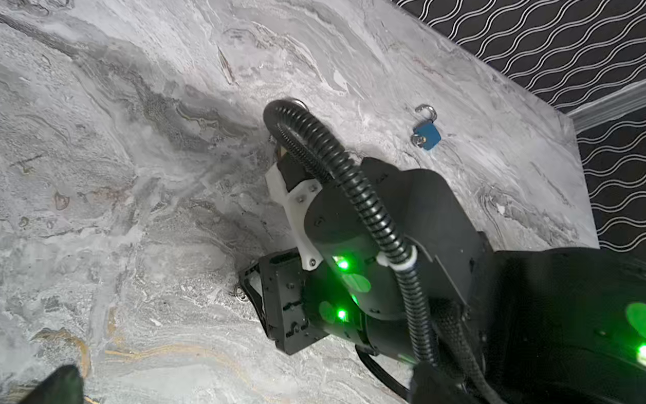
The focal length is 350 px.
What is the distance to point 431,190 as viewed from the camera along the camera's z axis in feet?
0.57

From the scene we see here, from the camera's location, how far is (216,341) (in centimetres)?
33.2

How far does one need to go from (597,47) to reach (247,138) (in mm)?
776

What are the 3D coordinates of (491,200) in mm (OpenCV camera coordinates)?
(275, -5, 669)

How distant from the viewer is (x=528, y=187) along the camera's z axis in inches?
29.44

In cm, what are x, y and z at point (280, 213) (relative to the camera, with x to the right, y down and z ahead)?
(-5.5, 1.2, 41.4)

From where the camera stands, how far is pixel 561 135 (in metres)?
0.90

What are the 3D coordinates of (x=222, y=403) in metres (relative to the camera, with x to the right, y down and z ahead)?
(-0.098, 0.179, 0.322)

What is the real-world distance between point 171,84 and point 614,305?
392mm

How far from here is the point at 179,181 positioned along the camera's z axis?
0.35 meters

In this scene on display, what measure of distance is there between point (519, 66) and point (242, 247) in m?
0.77

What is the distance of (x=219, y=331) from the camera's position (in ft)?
1.10

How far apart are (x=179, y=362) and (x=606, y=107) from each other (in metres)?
1.04

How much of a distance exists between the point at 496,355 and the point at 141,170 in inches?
12.48

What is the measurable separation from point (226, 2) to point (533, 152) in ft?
2.19

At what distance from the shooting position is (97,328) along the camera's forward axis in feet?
0.89

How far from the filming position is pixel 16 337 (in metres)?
0.24

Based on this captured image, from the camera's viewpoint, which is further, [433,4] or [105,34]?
[433,4]

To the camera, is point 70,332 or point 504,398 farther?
point 70,332

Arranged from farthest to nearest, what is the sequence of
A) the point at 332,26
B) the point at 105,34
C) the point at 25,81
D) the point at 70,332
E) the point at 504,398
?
the point at 332,26 > the point at 105,34 > the point at 25,81 > the point at 70,332 > the point at 504,398

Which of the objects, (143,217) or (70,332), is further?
(143,217)

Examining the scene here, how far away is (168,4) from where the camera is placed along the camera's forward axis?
0.40 meters

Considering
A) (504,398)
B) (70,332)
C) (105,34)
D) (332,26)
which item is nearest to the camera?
(504,398)
